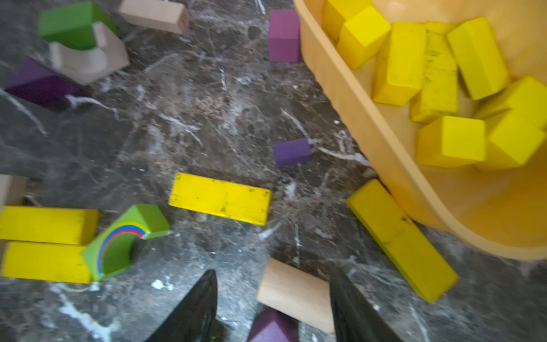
Question: Estimate the position of the longer yellow bar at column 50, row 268 with respect to the gripper's fingertips: three numbers x, y, z in m, camera axes x forward, y left, z up.
Answer: 0.078, 0.201, -0.034

